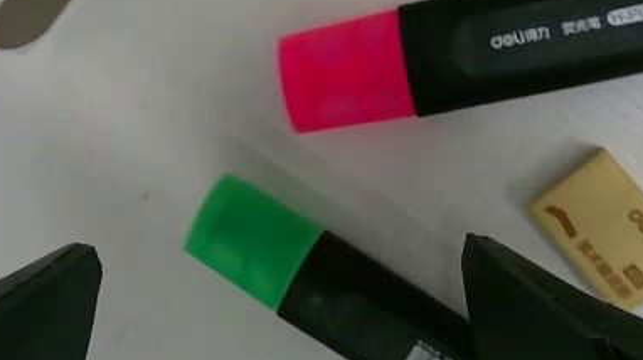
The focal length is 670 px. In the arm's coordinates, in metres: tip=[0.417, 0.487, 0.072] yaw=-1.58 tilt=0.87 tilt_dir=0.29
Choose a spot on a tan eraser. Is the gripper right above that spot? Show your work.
Tan eraser: at (611, 231)
Where the gripper would land: (313, 237)
Offset right in the picture ≈ 0.070 m
Offset up in the picture ≈ 0.004 m
Picture right, in the arm's axes = (cos(yaw), sin(yaw)) = (cos(-1.58), sin(-1.58)) = (-0.009, -1.000)
Picture up, in the arm's axes = (-sin(yaw), cos(yaw)) = (1.000, -0.009)
Move = offset right · picture right + offset up · picture up = 0.070 · (-0.009, -1.000) + 0.004 · (1.000, -0.009) = (0.003, -0.070) m
Target = tip + move = (0.417, 0.487) + (0.003, -0.070) = (0.420, 0.417) m
Length of the move = √(0.003² + (-0.070)²) = 0.070 m
Lined up (within 0.02 m)? 0.070 ≥ 0.02, so no
